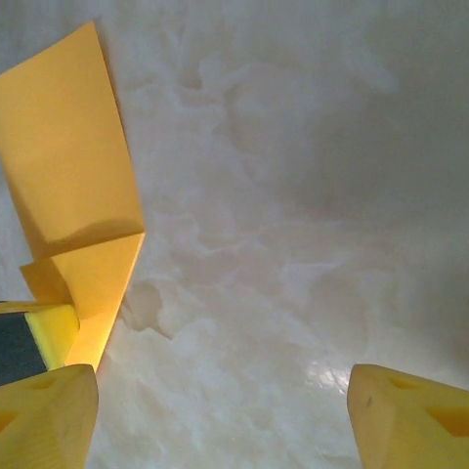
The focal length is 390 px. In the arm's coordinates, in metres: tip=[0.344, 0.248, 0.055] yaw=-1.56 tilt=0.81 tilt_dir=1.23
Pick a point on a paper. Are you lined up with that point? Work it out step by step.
Paper: at (64, 147)
Going straight down, the gripper lands at: (317, 328)
Gap right in the picture ≈ -0.154 m
Gap up in the picture ≈ 0.062 m
Picture right, in the arm's axes = (cos(yaw), sin(yaw)) = (cos(-1.56), sin(-1.56)) = (0.011, -1.000)
Picture up, in the arm's axes = (-sin(yaw), cos(yaw)) = (1.000, 0.011)
Move = gap right × picture right + gap up × picture up = -0.154 × (0.011, -1.000) + 0.062 × (1.000, 0.011) = (0.060, 0.155) m
New position = tip + move = (0.344, 0.248) + (0.060, 0.155) = (0.404, 0.403) m
Length of the move = √(0.060² + 0.155²) = 0.166 m
Lined up (within 0.02 m)? 0.166 ≥ 0.02, so no
